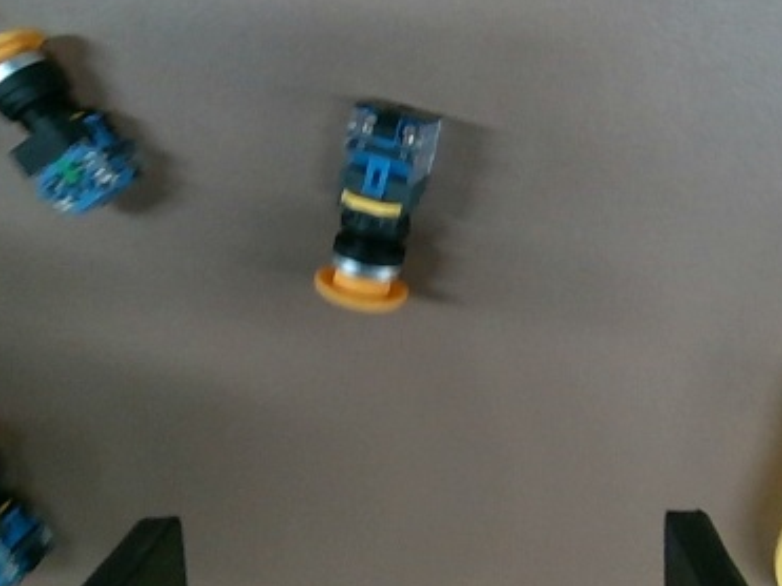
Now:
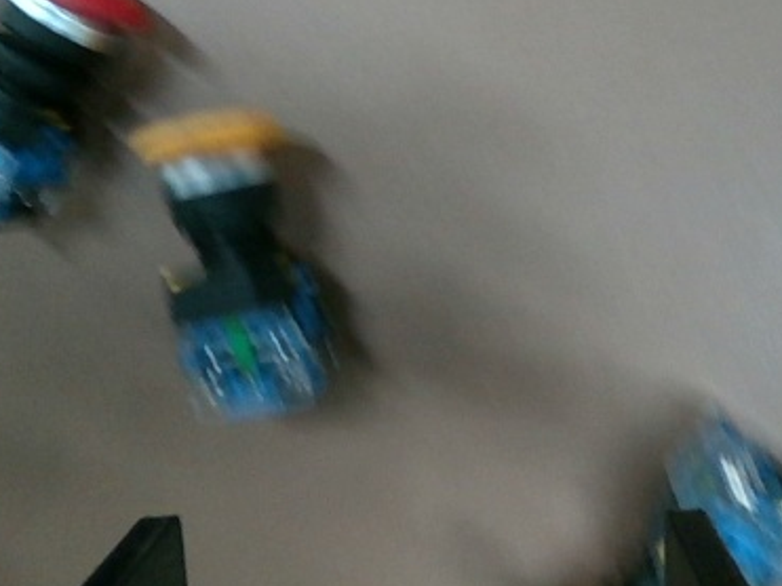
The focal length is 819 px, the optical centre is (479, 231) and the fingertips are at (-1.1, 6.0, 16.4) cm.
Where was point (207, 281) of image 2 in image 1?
[30, 140]
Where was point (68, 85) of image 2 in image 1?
out of view
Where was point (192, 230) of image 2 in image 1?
[14, 116]
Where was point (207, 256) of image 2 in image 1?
[30, 128]
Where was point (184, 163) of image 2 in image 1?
out of view
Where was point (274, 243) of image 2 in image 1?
[73, 107]
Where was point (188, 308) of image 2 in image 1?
[30, 161]
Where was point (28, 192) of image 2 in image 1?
out of view
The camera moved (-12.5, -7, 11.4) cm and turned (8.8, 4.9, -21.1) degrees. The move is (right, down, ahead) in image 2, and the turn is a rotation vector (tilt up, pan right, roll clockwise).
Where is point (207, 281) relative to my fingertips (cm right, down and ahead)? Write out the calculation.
Match in image 1: (30, 140)
Lens distortion: small
Without the rotation = (30, 140) rotated by (-8.8, -4.9, 21.1) degrees = (-11, 89)
Shift in x = -11 - 207 = -218 px
Pixels from centre = -11 - 479 = -490 px
Depth = (focal length · move right - pixels from centre · move ahead) / shift = (819 · (-12.5) - (-490) · 11.4) / (-218) = (-10237.5 - (-5586)) / (-218) = -4651.5 / (-218) = 21.3 cm
Right of the camera = (x - centre x) · depth / focal length = (207 - 479) · 21.3 / 819 = -7.1 cm
Down from the camera = (y - centre y) · depth / focal length = (281 - 231) · 21.3 / 819 = 1.3 cm
Offset = (right, down, depth) - fingertips = (-7.1, 1.3, 21.3) - (-1.1, 6.0, 16.4) = (-6.0, -4.7, 4.9) cm
Between the fingers? no
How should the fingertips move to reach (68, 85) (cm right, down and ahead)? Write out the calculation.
Match in image 1: out of view, so can't triangulate
Depth ≈ 22.4 cm
Right of the camera = (x - centre x) · depth / focal length = (68 - 479) · 22.4 / 819 = -11.2 cm
Down from the camera = (y - centre y) · depth / focal length = (85 - 231) · 22.4 / 819 = -4.0 cm
Offset = (right, down, depth) - fingertips = (-11.2, -4.0, 22.4) - (-1.1, 6.0, 16.4) = (-10.1, -10.0, 6.0) cm
Between the fingers? no
